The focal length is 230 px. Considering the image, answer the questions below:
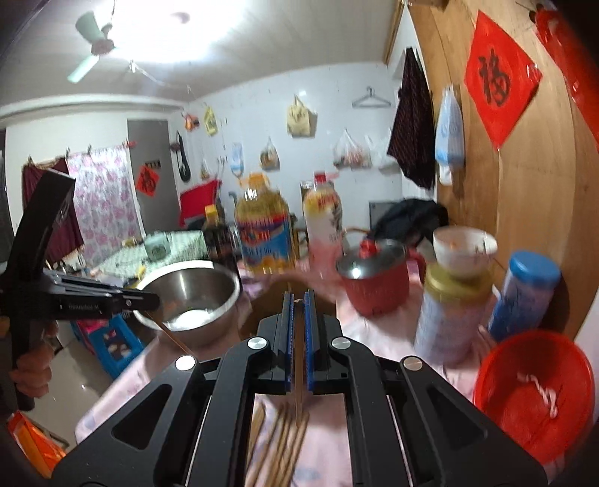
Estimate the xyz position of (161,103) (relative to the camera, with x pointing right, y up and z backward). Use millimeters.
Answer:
(-1748, 1713, -2145)

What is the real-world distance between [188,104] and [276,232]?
3085 millimetres

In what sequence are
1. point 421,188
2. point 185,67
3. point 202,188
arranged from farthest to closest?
1. point 202,188
2. point 185,67
3. point 421,188

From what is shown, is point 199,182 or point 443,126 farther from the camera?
point 199,182

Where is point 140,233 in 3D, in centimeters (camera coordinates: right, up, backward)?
(-193.5, 8.0, -231.4)

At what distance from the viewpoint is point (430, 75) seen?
827 mm

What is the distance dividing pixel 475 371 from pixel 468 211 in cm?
67.1

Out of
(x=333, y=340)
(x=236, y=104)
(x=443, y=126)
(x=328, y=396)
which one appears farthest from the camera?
(x=236, y=104)

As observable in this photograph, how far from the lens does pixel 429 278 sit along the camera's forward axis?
1.106ft

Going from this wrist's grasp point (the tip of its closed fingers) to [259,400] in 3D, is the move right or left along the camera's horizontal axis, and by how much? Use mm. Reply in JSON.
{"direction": "left", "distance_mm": 72}

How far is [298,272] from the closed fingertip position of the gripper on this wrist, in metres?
0.562

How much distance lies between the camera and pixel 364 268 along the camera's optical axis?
470 mm

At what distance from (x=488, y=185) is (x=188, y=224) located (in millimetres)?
2799

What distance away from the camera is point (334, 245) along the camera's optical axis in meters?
0.621

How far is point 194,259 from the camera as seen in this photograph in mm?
1902

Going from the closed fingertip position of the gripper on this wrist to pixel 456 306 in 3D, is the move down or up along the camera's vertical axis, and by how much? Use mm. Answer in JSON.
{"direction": "down", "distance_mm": 65}

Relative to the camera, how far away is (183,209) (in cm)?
281.1

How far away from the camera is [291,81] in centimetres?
221.1

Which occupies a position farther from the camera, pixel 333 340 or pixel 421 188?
pixel 421 188

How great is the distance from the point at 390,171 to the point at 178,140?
282.6 centimetres

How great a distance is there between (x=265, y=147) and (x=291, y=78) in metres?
0.913

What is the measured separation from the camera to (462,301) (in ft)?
0.898

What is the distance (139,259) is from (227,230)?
5.318 feet

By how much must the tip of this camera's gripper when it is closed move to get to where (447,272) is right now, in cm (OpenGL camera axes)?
(24.3, -1.8, -19.4)

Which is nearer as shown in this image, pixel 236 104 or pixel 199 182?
pixel 236 104

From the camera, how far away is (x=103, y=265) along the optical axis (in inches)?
64.67

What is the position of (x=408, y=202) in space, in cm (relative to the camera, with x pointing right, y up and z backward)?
(52.6, 18.1, -102.4)
